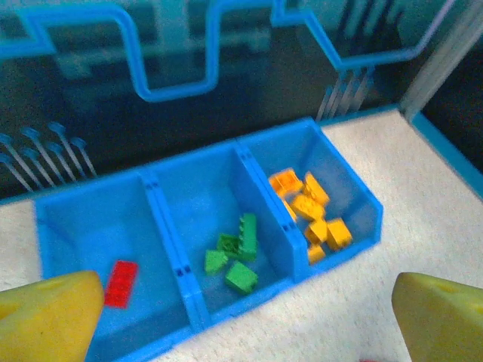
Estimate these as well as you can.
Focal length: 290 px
Moving the blue tray at (155, 215) toward the green lego at (240, 278): is that a move to the left or to the right in this view?
=> Right
To reach the blue tray at (155, 215), does the yellow brick at (339, 237) need to go left or right, judging by the image?
=> Left
If the robot picked up the green lego at (240, 278) and carried it over to the blue tray at (155, 215), would it move up or down in the image?
=> Up
